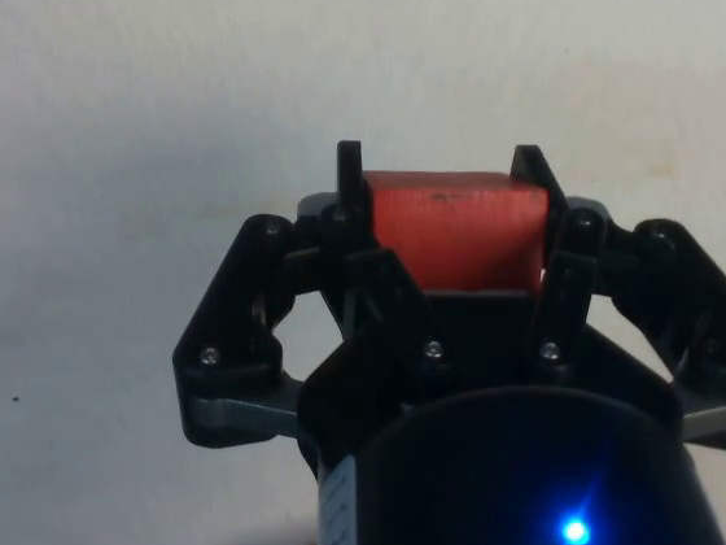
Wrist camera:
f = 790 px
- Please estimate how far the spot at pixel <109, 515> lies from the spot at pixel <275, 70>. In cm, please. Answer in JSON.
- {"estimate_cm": 26.8}
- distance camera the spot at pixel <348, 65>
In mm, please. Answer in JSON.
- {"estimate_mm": 374}
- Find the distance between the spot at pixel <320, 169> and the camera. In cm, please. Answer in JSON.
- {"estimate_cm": 39.1}
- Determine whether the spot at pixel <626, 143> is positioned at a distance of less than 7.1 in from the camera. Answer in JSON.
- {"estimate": false}
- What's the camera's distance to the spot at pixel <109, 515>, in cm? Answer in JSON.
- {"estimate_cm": 44.8}
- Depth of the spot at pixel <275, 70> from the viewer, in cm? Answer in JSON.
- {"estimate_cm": 36.6}
